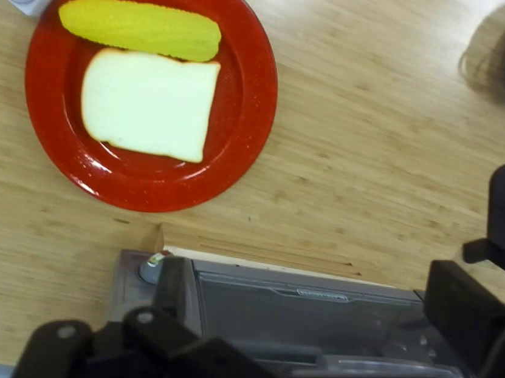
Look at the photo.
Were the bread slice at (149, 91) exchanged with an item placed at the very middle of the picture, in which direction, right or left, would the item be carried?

left

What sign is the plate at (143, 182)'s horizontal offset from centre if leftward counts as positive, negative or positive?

positive

